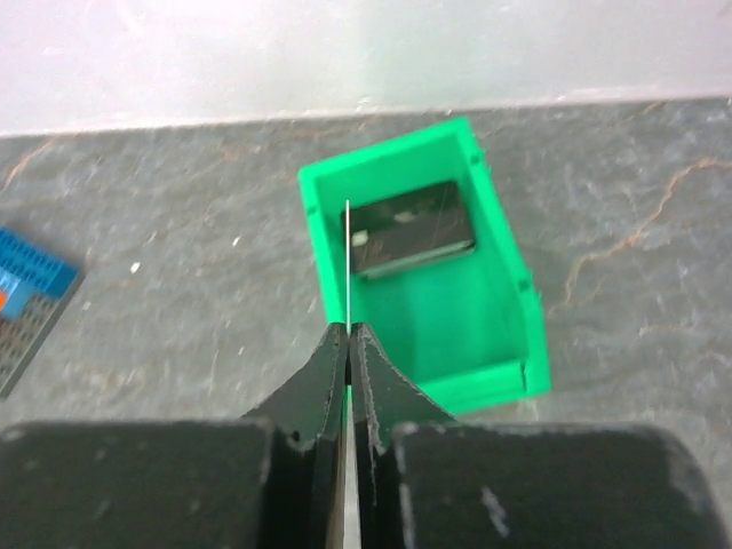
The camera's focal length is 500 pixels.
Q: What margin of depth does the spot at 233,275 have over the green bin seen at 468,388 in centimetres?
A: ~11.1 cm.
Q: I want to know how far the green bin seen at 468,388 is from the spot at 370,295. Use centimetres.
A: ~11.0 cm.
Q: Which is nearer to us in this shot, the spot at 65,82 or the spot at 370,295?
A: The spot at 370,295.
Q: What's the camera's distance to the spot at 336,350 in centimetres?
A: ~11.7 cm.
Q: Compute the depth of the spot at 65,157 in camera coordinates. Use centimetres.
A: ~50.2 cm.
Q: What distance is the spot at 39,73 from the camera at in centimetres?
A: ~43.8 cm.
